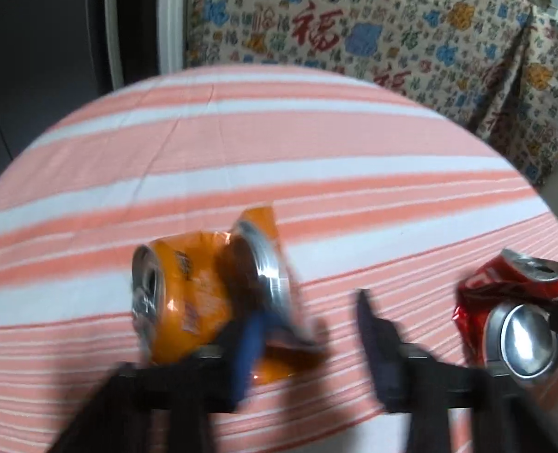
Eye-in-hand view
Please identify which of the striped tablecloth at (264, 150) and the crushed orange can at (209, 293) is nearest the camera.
The crushed orange can
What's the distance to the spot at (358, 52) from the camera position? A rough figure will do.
61cm
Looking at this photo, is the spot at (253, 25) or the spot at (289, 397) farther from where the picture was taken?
The spot at (253, 25)
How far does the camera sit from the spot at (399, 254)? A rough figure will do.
19cm
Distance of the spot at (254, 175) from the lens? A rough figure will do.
22cm
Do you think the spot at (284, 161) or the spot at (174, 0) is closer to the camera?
The spot at (284, 161)
